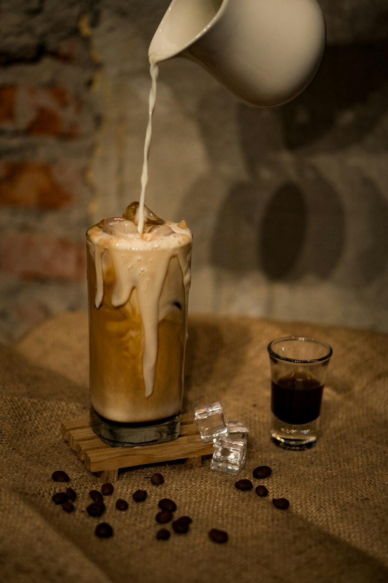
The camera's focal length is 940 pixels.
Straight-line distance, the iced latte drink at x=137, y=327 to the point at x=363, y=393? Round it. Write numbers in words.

Eight inches

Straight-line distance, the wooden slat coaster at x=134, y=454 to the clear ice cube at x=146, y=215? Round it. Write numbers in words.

Six inches

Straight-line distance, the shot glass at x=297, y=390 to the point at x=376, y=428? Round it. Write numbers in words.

Three inches

